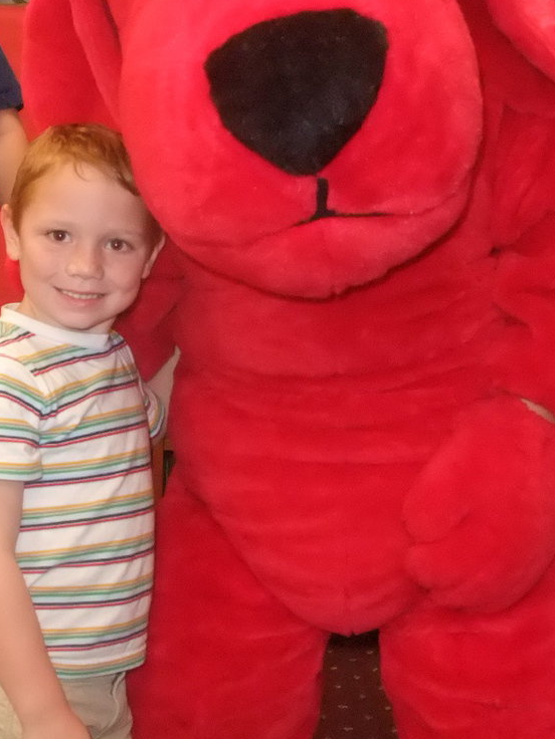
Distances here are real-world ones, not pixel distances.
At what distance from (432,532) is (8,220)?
514 millimetres

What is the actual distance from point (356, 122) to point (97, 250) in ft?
1.13

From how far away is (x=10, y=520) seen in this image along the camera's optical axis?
0.88m

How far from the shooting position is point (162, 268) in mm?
1010

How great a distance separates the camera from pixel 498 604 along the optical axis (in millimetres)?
885

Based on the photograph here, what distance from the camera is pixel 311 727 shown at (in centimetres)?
104

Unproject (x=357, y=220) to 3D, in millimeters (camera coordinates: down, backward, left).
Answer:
(-110, -692, -59)

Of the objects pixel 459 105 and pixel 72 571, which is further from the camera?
pixel 72 571

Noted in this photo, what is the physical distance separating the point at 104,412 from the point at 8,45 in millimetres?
1446

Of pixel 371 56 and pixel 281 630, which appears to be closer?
pixel 371 56

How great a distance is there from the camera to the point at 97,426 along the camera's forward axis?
93 centimetres

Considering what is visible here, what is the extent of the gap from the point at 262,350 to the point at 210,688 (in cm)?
34

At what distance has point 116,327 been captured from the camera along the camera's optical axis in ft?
3.41

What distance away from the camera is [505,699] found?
35.7 inches

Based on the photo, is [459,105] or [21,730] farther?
[21,730]

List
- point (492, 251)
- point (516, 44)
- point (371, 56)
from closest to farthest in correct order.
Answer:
point (371, 56)
point (516, 44)
point (492, 251)

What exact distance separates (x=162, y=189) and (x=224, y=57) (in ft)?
0.36

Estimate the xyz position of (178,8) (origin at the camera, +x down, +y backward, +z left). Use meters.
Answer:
(-0.27, -0.71, 0.08)

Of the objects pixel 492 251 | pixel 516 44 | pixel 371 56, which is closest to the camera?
pixel 371 56

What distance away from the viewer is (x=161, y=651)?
3.27ft

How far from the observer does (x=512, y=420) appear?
88 centimetres

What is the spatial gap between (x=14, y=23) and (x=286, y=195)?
64.9 inches

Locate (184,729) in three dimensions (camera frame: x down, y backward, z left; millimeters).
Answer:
(358, -988, 91)
